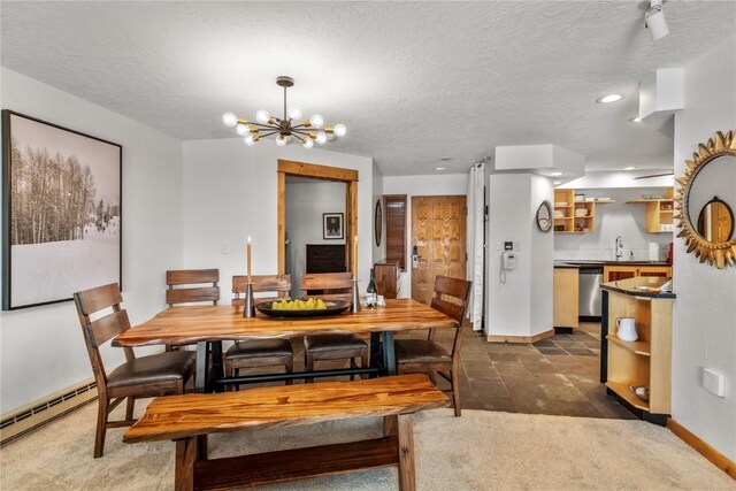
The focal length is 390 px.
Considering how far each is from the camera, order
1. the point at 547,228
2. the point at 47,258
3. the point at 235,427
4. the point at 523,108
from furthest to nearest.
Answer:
the point at 547,228
the point at 523,108
the point at 47,258
the point at 235,427

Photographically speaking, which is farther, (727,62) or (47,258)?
(47,258)

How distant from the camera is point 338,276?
10.0 feet

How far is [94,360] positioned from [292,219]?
4.82m

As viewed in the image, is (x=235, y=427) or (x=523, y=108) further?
(x=523, y=108)

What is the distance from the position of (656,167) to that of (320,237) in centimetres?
529

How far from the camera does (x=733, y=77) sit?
6.75 feet

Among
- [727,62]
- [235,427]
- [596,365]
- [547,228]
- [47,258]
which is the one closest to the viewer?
[235,427]

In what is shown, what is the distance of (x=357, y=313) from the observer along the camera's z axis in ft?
7.93

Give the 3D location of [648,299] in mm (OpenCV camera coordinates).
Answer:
(1889, 365, 2602)

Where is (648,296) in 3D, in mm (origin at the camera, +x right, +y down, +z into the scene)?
(1866, 337, 2570)

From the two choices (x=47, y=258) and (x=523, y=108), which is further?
(x=523, y=108)

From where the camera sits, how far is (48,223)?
266 centimetres

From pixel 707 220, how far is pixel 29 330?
4251 mm

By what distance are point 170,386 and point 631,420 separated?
2.94 metres

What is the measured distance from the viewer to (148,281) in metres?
3.70

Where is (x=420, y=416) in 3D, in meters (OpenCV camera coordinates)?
(0.35, 1.16, 2.60)

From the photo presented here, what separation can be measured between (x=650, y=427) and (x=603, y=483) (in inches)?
34.8

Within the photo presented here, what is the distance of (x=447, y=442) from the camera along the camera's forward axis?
2301 mm

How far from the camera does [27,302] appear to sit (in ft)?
8.21

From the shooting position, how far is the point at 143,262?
11.9ft

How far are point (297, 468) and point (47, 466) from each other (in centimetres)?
149

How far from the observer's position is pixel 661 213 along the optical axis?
598cm
